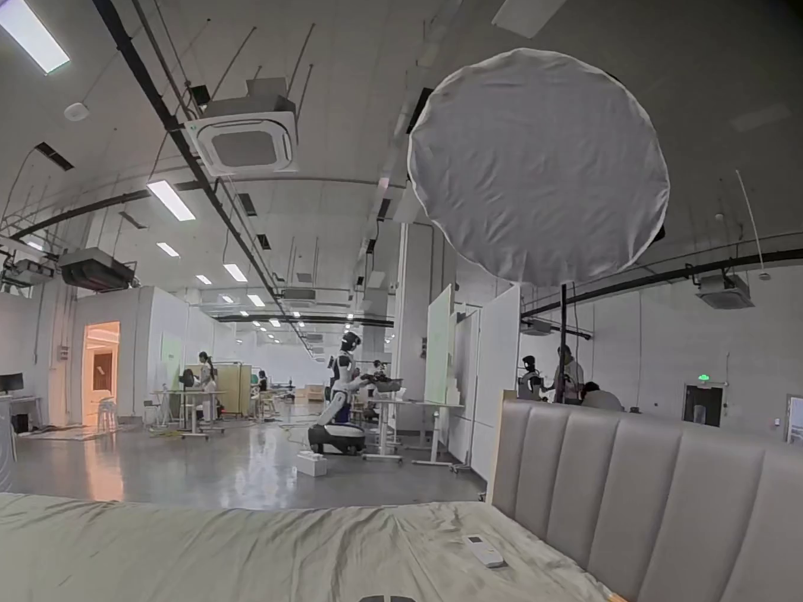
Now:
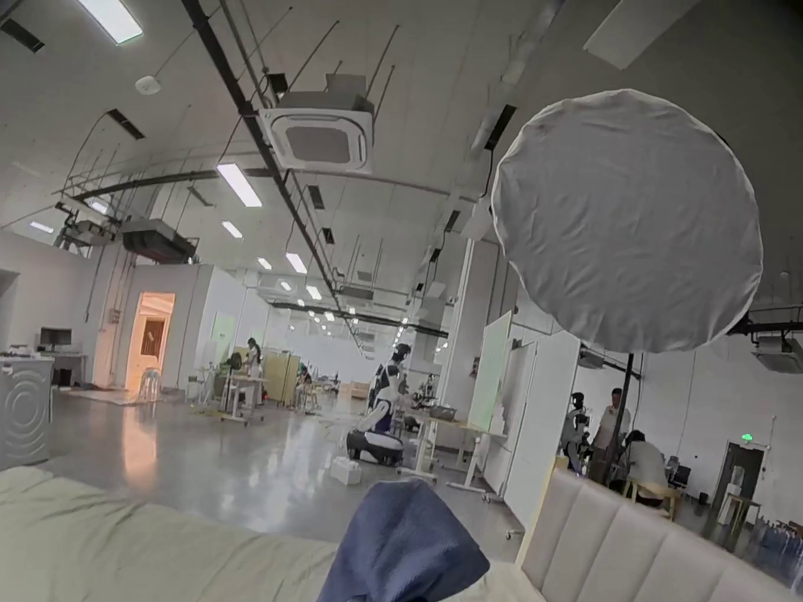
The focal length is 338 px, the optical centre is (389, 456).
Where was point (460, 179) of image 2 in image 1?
[386, 166]
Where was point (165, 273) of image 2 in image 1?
[107, 302]
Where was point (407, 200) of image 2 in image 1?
[337, 195]
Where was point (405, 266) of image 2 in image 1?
[343, 261]
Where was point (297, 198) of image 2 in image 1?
[228, 207]
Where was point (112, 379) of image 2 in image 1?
[69, 417]
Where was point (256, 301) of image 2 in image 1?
[200, 318]
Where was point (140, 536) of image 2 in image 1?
[113, 526]
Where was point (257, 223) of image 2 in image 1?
[191, 240]
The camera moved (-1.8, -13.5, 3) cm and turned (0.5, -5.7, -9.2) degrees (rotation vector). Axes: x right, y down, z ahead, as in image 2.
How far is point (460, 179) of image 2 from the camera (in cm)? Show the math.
In image 1: (386, 166)
Lens distortion: too large to triangulate
Estimated depth ≈ 372.2 cm
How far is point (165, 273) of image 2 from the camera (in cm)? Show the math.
In image 1: (107, 302)
Lens distortion: too large to triangulate
Estimated depth ≈ 560.2 cm
